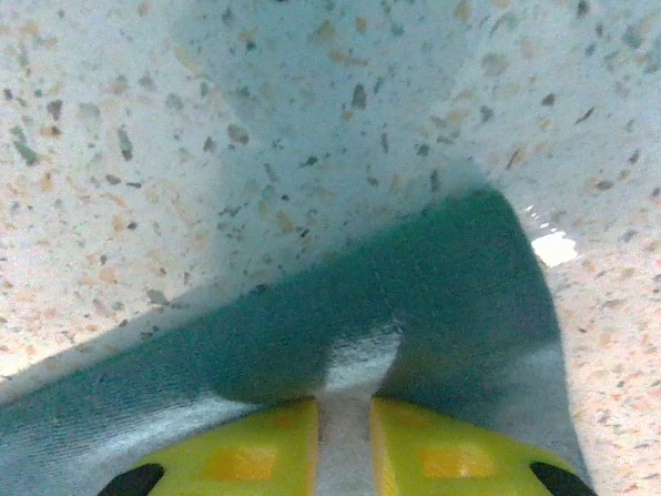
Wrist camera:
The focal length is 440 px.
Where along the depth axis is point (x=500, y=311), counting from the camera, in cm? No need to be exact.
8 cm
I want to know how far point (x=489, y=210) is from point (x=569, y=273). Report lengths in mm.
20 mm
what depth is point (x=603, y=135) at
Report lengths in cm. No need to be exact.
6 cm
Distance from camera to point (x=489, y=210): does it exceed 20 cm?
no
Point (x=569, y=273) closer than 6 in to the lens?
yes
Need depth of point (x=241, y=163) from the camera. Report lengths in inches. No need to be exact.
3 in
